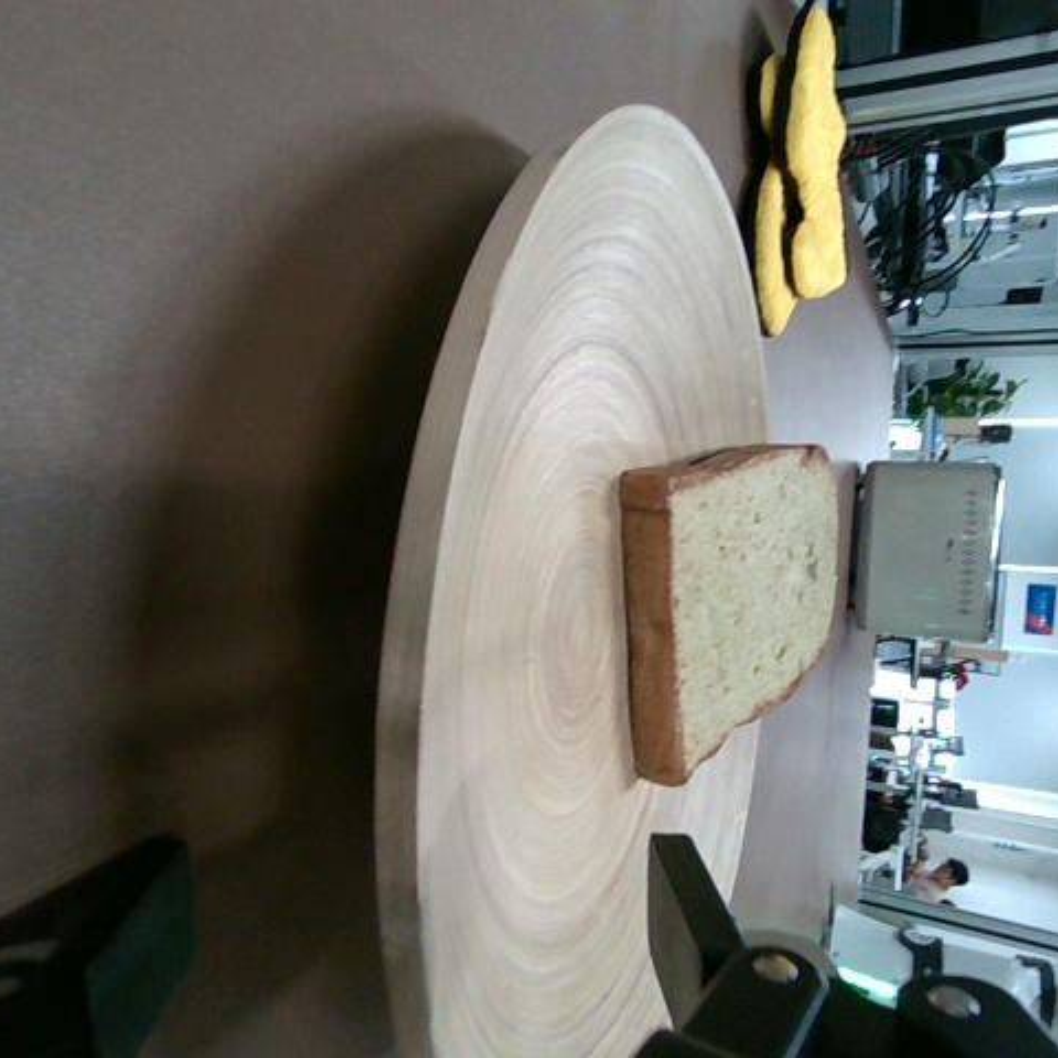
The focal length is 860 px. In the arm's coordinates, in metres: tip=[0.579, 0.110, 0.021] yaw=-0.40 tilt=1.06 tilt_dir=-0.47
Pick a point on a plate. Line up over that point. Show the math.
Plate: pixel (580, 554)
Going straight down, the gripper lands at: (304, 827)
Offset right in the image ≈ 0.123 m
Offset up in the image ≈ 0.039 m
Image right, in the arm's axes = (cos(yaw), sin(yaw)) = (cos(-0.40), sin(-0.40)) = (0.921, -0.389)
Image up, in the arm's axes = (-sin(yaw), cos(yaw)) = (0.389, 0.921)
Move = offset right × image right + offset up × image up = 0.123 × (0.921, -0.389) + 0.039 × (0.389, 0.921) = (0.128, -0.012) m
Goal = tip + move = (0.579, 0.110) + (0.128, -0.012) = (0.707, 0.098) m
Length of the move = √(0.128² + (-0.012)²) = 0.129 m
Lined up before the move (within 0.02 m)? 0.129 ≥ 0.02, so no
